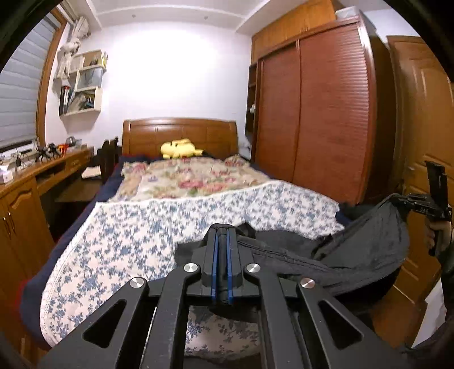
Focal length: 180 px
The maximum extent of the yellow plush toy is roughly 1.2 ft.
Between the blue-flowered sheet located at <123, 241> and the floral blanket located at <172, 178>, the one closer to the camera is the blue-flowered sheet.
